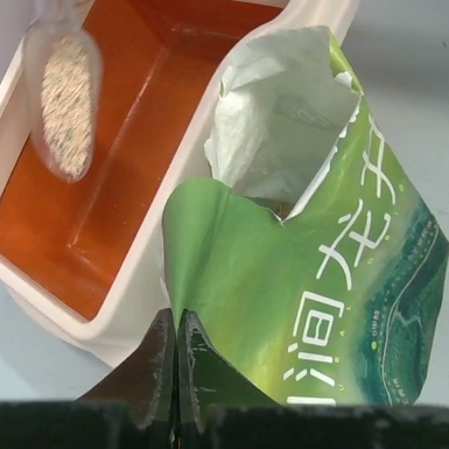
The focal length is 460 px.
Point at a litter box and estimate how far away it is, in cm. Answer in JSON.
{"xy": [74, 248], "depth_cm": 55.8}
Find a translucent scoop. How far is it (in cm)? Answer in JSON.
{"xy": [63, 64], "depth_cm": 32.9}
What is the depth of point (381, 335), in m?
0.25
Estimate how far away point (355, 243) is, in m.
0.22
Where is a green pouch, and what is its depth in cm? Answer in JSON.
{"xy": [307, 254], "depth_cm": 20.2}
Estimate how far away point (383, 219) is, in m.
0.23
